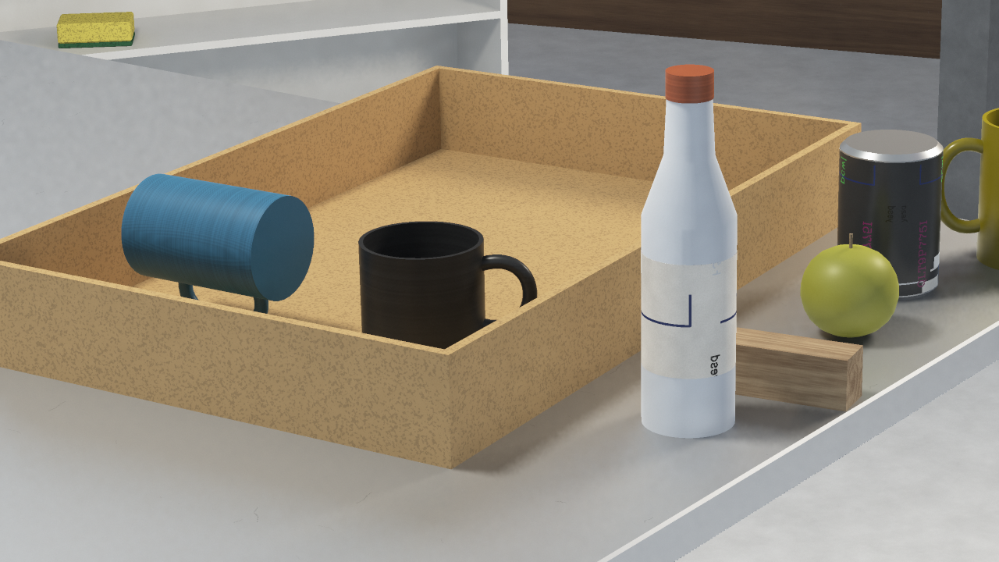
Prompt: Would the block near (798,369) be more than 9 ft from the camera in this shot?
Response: No.

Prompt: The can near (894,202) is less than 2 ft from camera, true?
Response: No.

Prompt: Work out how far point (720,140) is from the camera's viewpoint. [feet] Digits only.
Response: 7.0

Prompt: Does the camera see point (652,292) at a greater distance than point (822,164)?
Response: No.

